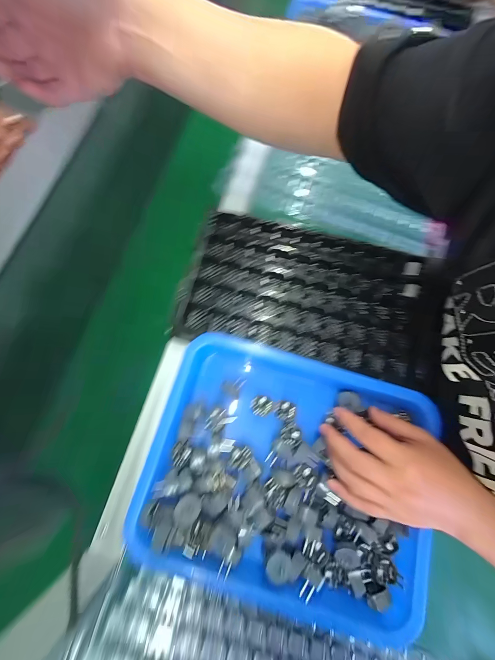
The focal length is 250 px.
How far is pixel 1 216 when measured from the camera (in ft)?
1.387

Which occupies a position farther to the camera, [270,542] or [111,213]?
[111,213]

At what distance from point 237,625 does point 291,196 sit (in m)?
0.528

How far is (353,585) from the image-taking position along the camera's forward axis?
27.6 centimetres

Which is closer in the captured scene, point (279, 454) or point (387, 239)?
point (279, 454)

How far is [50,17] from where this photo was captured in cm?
19.4

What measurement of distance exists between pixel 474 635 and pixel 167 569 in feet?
5.377

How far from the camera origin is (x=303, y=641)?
234 mm

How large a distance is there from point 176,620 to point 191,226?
48.6cm

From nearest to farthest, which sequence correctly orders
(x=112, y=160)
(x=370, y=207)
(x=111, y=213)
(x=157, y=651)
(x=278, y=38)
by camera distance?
(x=157, y=651)
(x=278, y=38)
(x=370, y=207)
(x=112, y=160)
(x=111, y=213)

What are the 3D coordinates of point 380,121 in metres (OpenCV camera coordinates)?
(0.127, -0.198, 0.236)

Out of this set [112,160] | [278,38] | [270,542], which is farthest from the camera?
[112,160]

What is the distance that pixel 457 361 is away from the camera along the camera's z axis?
0.265m

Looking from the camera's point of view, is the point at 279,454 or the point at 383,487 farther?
the point at 279,454

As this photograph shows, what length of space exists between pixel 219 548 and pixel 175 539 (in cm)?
4.8

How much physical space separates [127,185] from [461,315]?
598mm

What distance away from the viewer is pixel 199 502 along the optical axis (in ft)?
0.918

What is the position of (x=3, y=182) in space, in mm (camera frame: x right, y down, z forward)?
(-408, -247, 416)

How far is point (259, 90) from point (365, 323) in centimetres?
30.0

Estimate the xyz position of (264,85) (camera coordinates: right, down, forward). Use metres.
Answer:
(0.016, -0.240, 0.244)

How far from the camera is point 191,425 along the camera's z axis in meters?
0.308

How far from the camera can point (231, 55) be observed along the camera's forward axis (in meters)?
0.229

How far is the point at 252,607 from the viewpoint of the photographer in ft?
0.827
